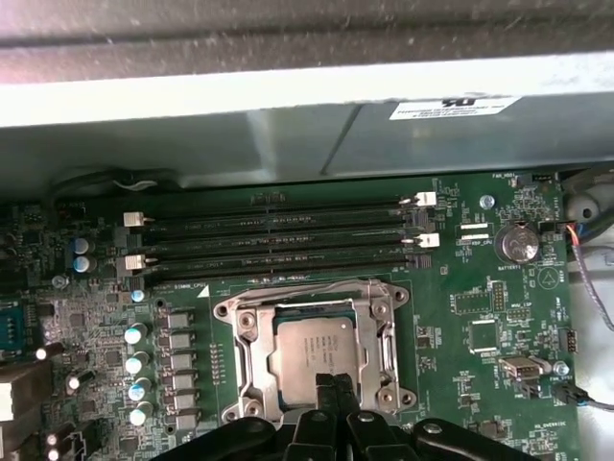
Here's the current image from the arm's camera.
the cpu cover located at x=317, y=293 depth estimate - 0.199 meters
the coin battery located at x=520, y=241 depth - 0.202 meters
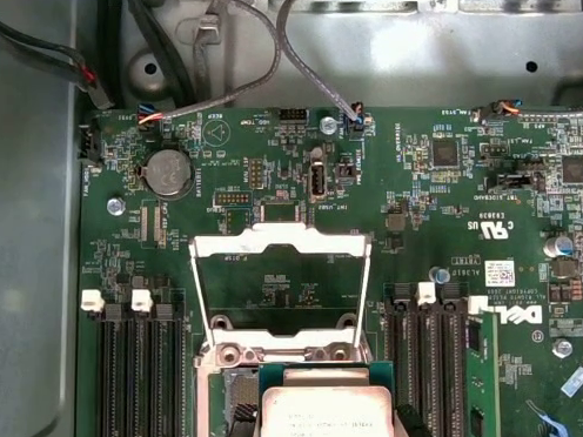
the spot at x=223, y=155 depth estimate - 0.209 meters
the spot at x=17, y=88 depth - 0.166 meters
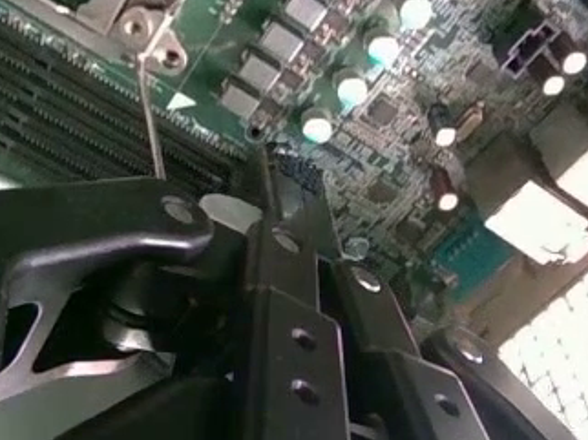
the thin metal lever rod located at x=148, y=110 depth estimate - 0.206 meters
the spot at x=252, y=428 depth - 0.076 meters
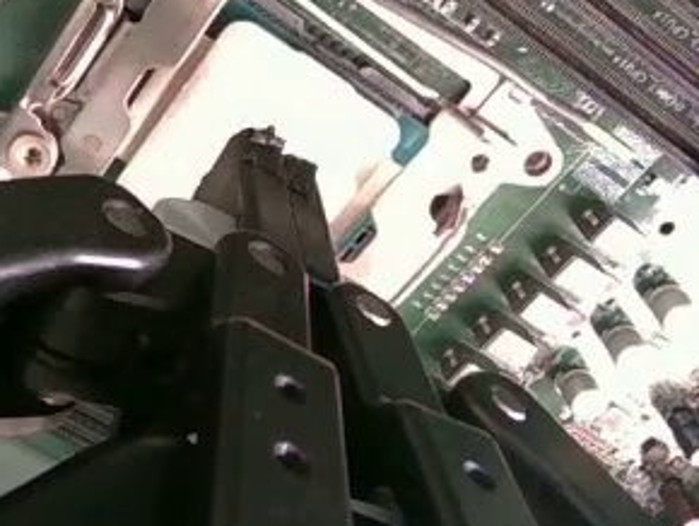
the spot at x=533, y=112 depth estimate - 0.185 meters
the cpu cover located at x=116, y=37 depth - 0.163 meters
